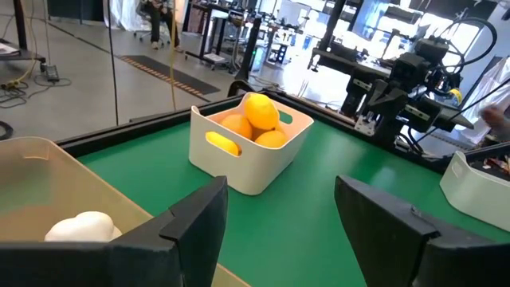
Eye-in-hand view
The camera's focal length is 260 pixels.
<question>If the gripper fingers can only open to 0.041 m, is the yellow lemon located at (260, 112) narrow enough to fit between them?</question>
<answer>no</answer>
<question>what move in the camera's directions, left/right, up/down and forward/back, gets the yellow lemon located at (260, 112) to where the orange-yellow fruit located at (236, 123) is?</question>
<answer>left: 0.039 m; down: 0.018 m; back: 0.004 m</answer>
